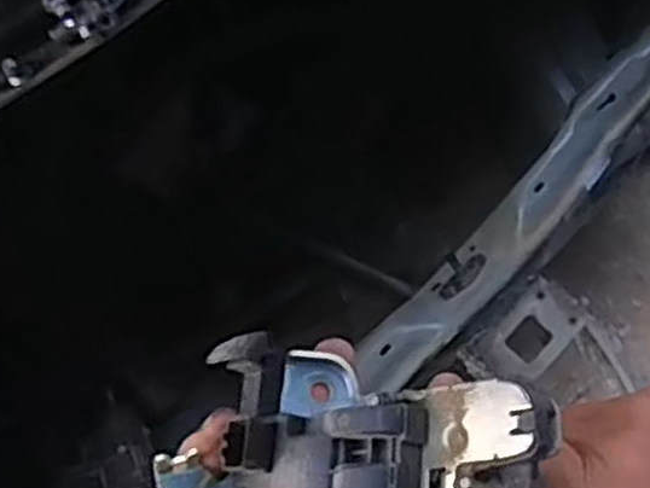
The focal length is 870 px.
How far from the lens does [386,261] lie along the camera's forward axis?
144.9 centimetres

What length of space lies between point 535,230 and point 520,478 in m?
0.691

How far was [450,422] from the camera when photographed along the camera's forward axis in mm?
319

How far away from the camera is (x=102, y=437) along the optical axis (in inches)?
44.35

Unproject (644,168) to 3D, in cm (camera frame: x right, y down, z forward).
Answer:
(56.3, -13.3, 146.1)

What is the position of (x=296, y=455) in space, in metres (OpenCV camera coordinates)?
(-0.008, 0.077, 0.326)

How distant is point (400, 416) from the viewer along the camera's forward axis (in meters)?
0.318

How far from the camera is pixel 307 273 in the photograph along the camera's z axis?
1422 mm

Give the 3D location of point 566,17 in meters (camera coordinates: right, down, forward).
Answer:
(0.355, -0.335, 1.233)

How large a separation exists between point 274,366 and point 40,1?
399 millimetres

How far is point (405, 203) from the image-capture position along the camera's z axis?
4.701 ft

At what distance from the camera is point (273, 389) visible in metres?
0.355

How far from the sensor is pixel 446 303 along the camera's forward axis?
3.169 ft

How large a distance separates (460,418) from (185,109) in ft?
3.636

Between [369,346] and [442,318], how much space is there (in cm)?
8.5

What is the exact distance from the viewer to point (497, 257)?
988 mm

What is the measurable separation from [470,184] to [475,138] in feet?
0.250
